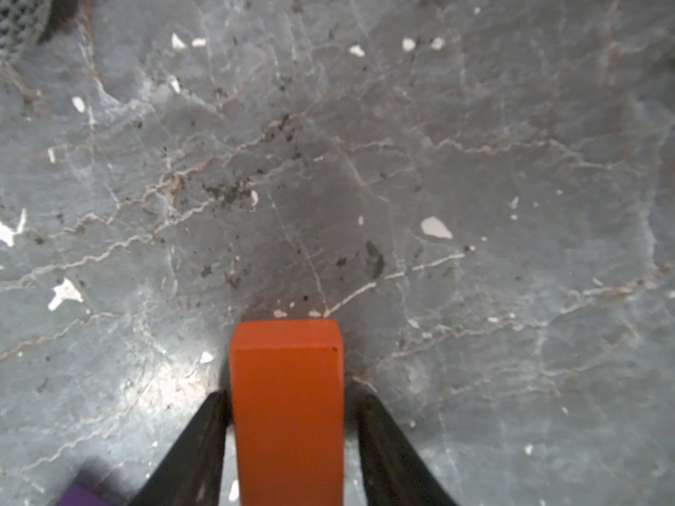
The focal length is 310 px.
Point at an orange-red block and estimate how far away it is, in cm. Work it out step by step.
Pixel: (285, 356)
Edge pixels: (233, 414), (343, 412)
Size in pixels = sqrt((343 - 233)^2 + (414 - 412)^2) = 110 px
Physical size: about 2.9 cm
Distance from the camera = focal length * physical size / size in pixels = 310 * 2.9 / 110 = 8.2 cm
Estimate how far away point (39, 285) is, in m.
0.09
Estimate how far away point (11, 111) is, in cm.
8.5
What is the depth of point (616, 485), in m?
0.10
